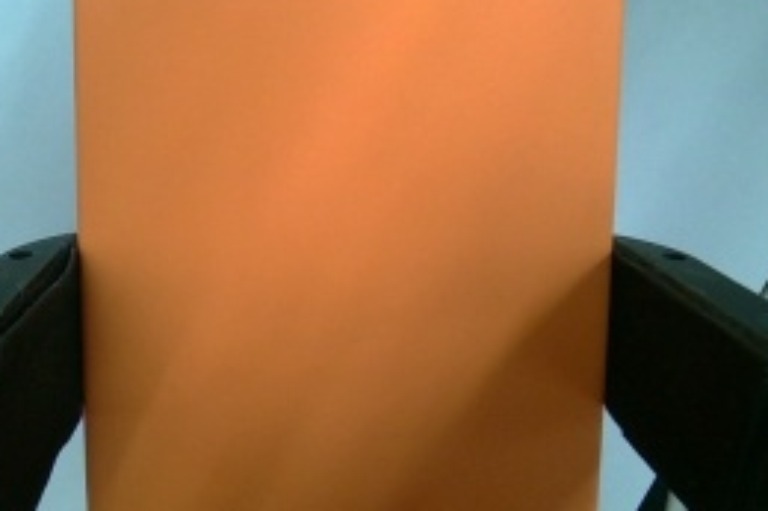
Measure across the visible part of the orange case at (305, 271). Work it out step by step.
Physical size ≈ 6.8 cm
Opposite edges: (87, 271), (607, 271)
Size in pixels = 607 - 87 = 520 px
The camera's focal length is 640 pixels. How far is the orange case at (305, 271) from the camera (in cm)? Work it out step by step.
Distance = focal length * physical size / size in pixels = 640 * 6.8 / 520 = 8.4 cm
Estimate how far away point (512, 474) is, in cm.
8.6
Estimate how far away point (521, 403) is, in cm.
8.5
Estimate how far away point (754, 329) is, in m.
0.063
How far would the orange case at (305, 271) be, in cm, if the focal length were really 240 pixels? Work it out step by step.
Distance = focal length * physical size / size in pixels = 240 * 6.8 / 520 = 3.1 cm
